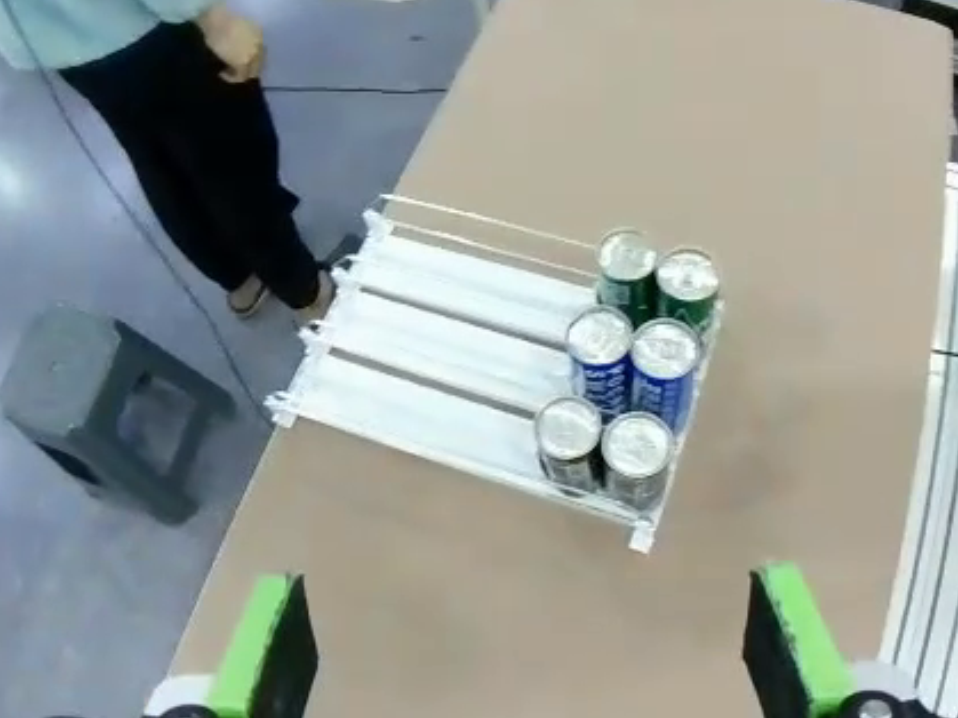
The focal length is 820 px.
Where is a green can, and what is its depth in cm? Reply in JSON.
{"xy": [689, 282], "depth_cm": 64.6}
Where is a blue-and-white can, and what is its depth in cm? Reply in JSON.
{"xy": [668, 346], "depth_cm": 62.1}
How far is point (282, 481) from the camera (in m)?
0.755
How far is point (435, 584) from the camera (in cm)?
69.8
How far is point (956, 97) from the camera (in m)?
2.000
